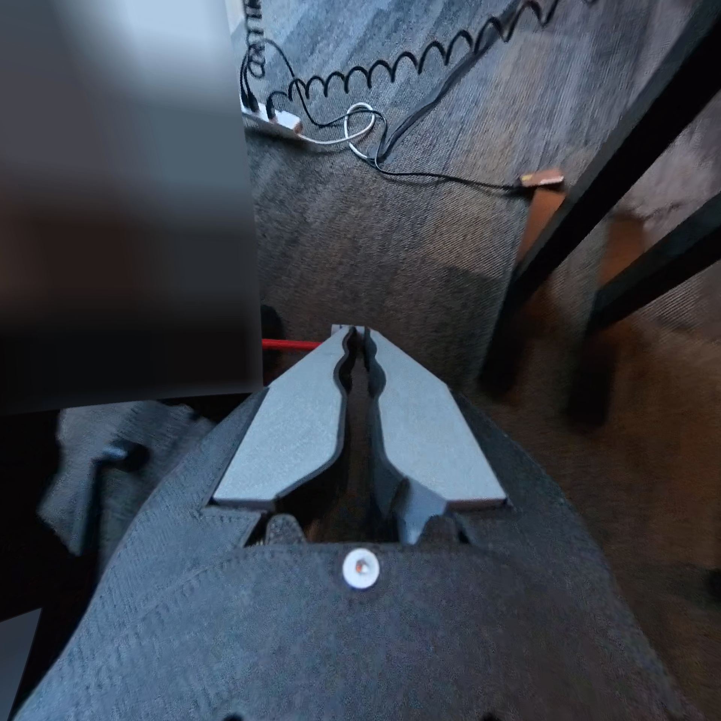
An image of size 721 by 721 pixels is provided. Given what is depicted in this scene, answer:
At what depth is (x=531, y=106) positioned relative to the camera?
93.9 centimetres

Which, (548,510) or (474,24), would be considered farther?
(474,24)

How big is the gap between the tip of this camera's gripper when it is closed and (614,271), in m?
0.86

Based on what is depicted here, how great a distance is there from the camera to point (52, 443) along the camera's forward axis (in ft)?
0.85

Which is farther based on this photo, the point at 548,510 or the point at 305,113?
the point at 305,113

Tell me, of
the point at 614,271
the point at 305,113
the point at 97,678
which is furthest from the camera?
the point at 305,113

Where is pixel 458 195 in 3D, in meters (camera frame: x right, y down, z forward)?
(0.277, -0.466, 0.853)

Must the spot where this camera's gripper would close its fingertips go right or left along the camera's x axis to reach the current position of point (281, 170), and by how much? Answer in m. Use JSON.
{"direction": "left", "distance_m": 0.240}

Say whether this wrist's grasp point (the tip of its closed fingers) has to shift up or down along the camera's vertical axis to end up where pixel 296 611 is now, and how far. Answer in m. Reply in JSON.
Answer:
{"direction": "down", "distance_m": 0.051}

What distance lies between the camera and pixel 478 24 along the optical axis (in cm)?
108.2

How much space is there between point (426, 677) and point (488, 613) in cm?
1.2

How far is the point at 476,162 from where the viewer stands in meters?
0.88

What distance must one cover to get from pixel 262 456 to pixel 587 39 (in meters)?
1.64

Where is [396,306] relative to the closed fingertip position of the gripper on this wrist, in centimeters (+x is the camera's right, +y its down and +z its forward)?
(9.1, -12.1, 60.6)

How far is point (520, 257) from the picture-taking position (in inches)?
29.53

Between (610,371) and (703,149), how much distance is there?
748 mm

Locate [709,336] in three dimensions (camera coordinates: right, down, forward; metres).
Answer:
(0.790, -0.055, 0.685)

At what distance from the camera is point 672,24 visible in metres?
1.01

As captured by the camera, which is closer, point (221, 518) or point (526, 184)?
point (221, 518)

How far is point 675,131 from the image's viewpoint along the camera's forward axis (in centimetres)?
36.6

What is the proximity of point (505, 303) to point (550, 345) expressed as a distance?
141 millimetres

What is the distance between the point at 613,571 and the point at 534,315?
1.742 ft

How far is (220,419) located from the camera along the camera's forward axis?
67.9 cm

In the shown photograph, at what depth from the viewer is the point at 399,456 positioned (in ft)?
0.24

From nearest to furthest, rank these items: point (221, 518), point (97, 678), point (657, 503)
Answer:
point (97, 678), point (221, 518), point (657, 503)

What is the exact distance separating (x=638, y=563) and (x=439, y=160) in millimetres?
1067

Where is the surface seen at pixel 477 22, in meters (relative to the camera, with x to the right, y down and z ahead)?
(0.421, -1.214, 1.086)
